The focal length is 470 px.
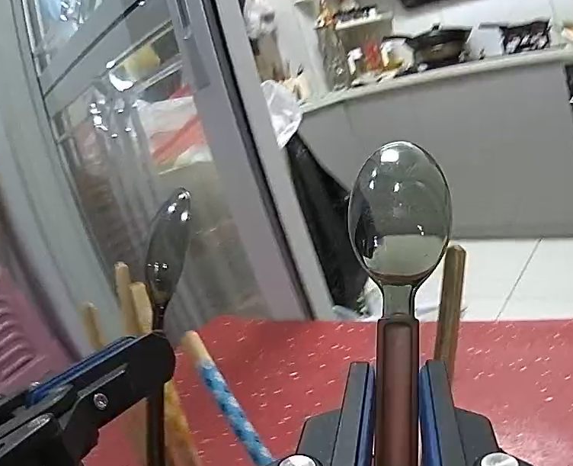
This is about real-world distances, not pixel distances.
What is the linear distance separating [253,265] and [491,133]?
1458 mm

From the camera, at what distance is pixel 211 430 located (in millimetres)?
467

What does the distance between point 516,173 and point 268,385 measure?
1612 millimetres

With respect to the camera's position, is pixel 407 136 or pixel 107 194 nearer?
pixel 107 194

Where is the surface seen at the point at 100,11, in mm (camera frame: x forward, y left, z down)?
(710, 344, -380)

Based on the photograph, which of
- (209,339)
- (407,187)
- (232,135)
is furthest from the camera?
(209,339)

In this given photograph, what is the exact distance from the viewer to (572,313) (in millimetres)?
1251

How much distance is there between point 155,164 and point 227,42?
33.5 centimetres

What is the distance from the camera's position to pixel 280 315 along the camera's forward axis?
67.9 cm

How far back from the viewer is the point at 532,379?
0.359 m

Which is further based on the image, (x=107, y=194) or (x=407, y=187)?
(x=107, y=194)

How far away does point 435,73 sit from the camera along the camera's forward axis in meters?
1.807

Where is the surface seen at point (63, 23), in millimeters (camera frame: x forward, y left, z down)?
(836, 490, -432)

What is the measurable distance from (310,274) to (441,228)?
53.5 centimetres

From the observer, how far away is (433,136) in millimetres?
1938

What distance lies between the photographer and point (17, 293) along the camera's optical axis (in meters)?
1.318

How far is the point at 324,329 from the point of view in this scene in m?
0.592

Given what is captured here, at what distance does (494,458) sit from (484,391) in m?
0.344

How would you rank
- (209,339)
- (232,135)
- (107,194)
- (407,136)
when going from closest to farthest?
(232,135)
(209,339)
(107,194)
(407,136)

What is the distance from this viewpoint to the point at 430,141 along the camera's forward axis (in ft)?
6.409

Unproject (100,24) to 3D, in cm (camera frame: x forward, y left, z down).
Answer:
(72.2, 34.4, -36.0)

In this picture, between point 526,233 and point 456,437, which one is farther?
point 526,233

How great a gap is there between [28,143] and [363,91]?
4.869 feet
